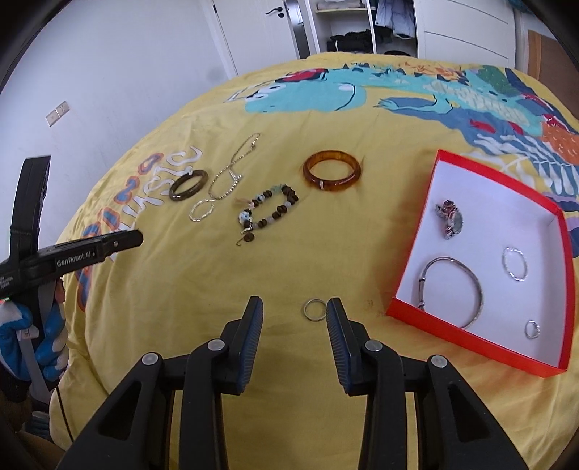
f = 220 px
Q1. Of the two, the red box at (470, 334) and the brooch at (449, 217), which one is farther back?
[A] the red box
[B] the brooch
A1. B

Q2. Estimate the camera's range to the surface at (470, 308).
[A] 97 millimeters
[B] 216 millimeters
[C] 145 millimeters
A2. C

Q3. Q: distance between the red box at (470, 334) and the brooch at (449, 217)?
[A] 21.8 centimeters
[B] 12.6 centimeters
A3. B

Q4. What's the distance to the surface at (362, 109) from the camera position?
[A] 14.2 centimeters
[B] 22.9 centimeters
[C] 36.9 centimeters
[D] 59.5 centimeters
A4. C

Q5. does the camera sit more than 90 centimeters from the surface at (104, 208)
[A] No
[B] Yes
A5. A

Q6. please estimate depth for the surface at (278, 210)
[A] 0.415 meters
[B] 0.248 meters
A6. B

